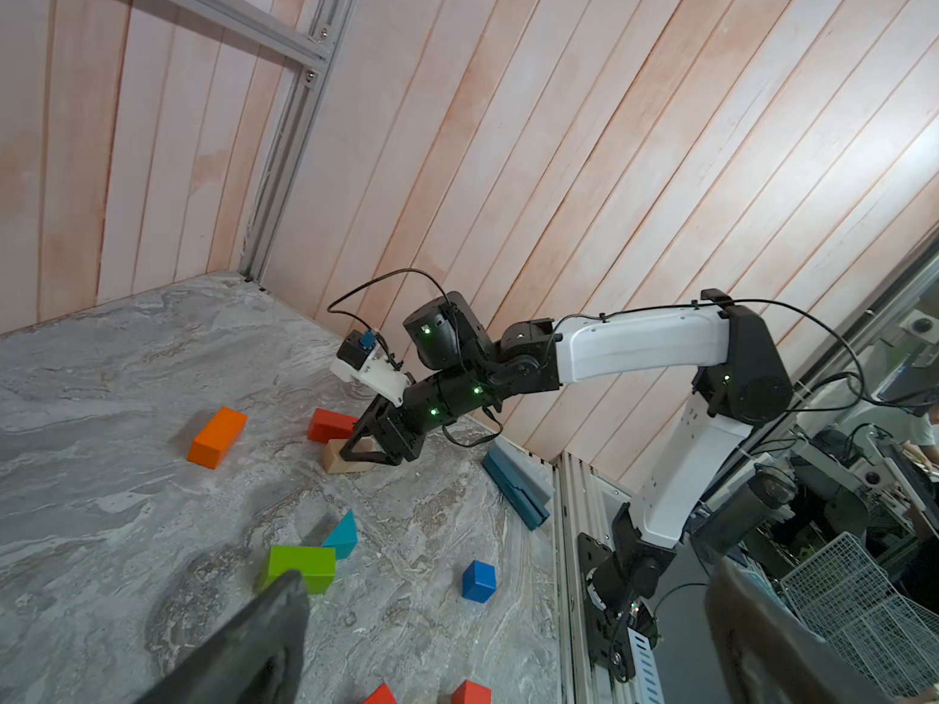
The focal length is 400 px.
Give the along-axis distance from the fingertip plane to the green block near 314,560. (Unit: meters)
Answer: About 0.201 meters.
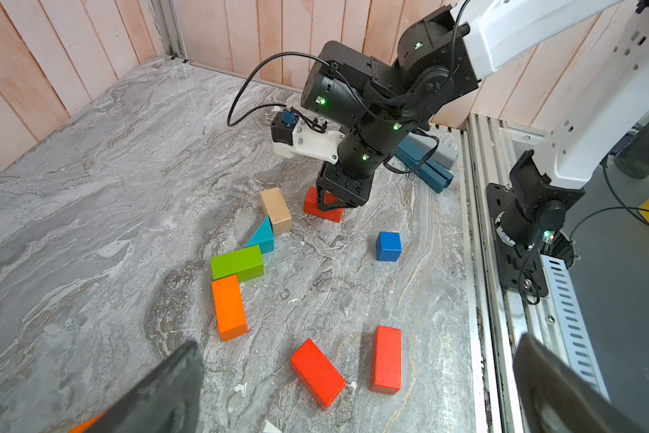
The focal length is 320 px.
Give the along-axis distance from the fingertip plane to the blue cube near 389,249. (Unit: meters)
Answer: About 0.287 meters.
